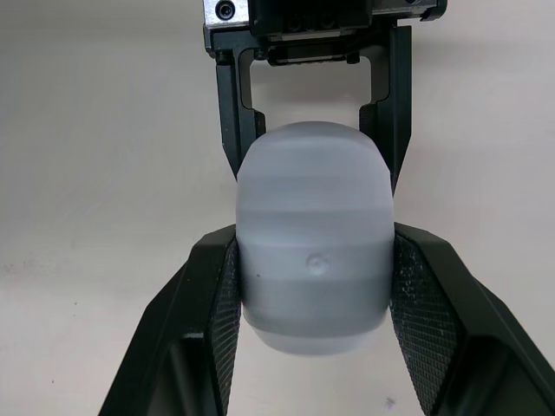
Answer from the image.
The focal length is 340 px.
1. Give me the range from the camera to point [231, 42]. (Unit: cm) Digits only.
12.4
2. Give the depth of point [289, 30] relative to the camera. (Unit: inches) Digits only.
4.3
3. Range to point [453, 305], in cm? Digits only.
6.0
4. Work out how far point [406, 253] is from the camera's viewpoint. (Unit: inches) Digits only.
3.1
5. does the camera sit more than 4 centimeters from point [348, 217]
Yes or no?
Yes
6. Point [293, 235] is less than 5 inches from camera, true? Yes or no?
Yes
